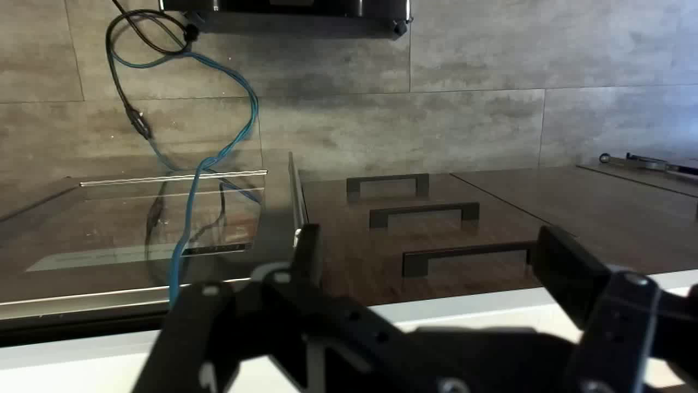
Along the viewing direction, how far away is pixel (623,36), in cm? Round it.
132 centimetres
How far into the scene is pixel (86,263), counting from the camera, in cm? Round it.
51 centimetres
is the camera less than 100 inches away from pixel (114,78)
yes
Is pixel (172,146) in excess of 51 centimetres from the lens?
yes
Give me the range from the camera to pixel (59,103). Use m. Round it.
1.09 metres
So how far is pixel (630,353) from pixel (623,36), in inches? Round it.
63 inches
